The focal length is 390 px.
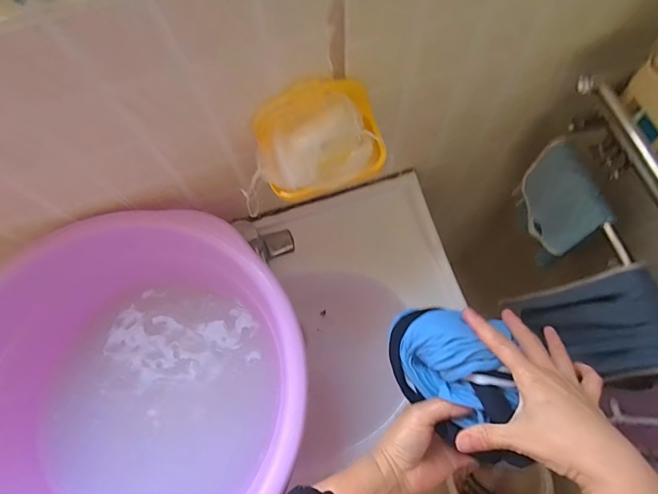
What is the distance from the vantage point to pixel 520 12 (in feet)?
1.346

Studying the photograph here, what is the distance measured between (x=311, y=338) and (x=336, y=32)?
52.0 cm

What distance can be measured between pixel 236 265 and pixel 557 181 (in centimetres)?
48.8

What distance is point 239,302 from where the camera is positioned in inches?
21.36

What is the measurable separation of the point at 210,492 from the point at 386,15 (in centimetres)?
58.7

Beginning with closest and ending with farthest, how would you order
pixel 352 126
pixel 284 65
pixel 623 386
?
pixel 284 65
pixel 352 126
pixel 623 386

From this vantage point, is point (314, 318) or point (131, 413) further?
point (314, 318)

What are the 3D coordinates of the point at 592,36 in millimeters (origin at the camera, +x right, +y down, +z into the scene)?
(327, -262, 482)

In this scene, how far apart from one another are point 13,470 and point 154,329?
0.219m

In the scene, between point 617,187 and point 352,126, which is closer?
point 352,126

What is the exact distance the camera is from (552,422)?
0.321 m

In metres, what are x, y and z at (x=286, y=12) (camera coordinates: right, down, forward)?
(-0.036, -0.196, 0.325)

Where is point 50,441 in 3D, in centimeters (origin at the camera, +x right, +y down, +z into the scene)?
(-36.1, 25.3, 50.3)

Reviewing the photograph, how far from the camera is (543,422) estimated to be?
32.5 cm

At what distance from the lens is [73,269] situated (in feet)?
1.672

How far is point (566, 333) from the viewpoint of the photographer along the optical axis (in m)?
0.630

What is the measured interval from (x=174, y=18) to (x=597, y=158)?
60.5 cm

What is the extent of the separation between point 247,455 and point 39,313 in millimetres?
327

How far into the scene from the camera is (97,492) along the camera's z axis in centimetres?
50.0

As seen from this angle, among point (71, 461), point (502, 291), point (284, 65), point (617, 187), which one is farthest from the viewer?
point (502, 291)

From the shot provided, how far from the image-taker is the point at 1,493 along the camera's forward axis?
453mm

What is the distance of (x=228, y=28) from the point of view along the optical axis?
1.094 feet
